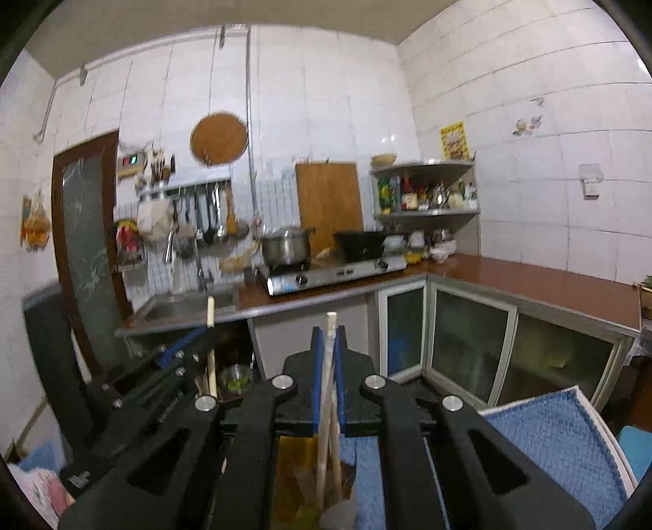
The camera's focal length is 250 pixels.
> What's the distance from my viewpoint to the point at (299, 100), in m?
1.432 meters
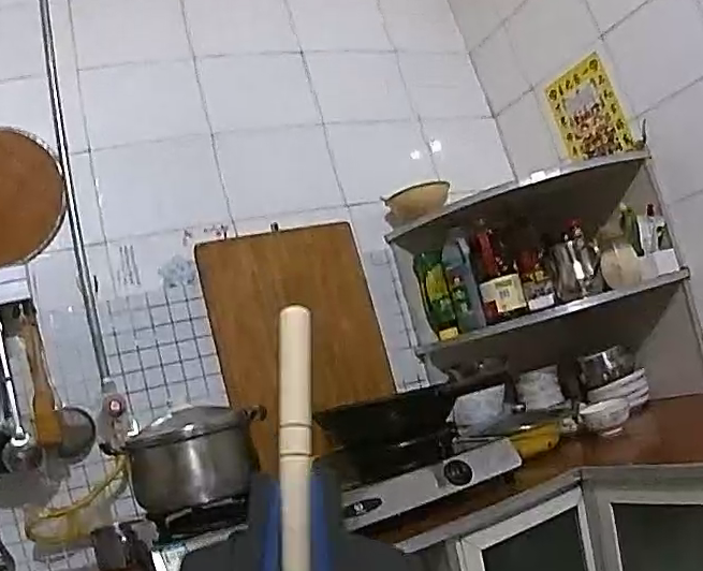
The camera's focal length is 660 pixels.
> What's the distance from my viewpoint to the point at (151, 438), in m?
1.102 meters
